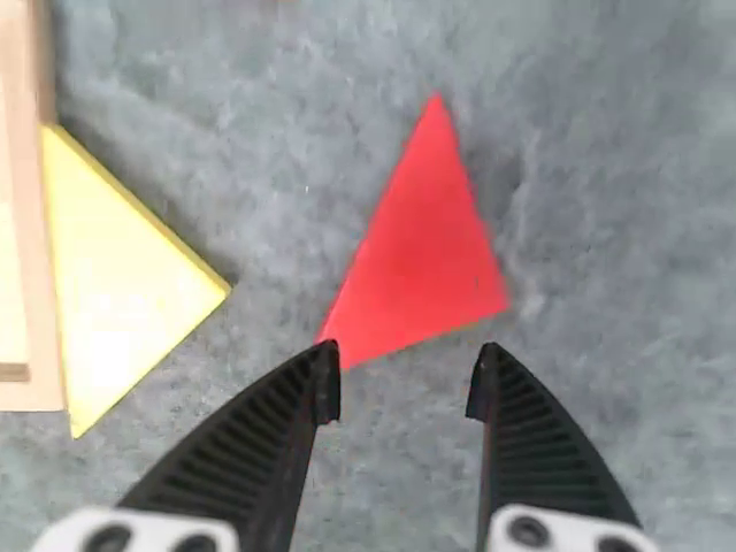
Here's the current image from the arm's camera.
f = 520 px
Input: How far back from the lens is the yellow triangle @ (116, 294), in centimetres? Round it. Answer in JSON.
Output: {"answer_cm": 16}
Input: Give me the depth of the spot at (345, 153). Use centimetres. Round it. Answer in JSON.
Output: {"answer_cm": 16}
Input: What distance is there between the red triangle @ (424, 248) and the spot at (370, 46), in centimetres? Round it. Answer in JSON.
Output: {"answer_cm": 6}
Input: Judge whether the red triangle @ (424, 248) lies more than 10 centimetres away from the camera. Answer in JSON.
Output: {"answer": true}
